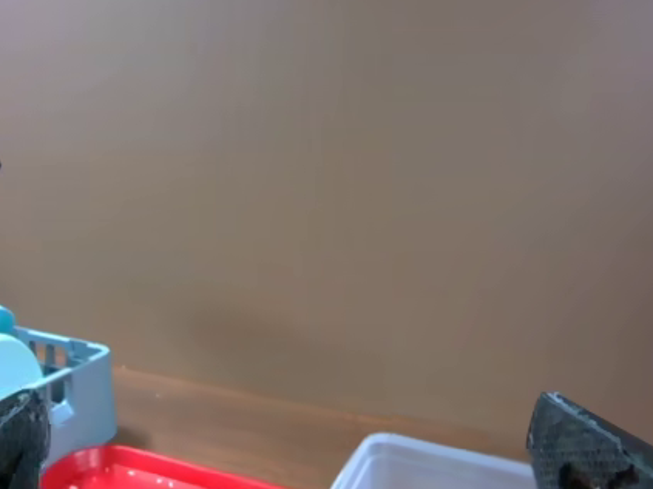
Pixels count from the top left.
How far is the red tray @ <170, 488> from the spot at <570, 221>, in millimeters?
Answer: about 495 mm
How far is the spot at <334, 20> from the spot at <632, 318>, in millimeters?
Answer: about 470 mm
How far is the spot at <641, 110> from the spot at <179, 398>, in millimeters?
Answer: about 638 mm
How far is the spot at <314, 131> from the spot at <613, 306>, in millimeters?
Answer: about 387 mm
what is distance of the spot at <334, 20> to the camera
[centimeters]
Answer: about 59.3 cm
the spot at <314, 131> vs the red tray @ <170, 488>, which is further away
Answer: the spot at <314, 131>
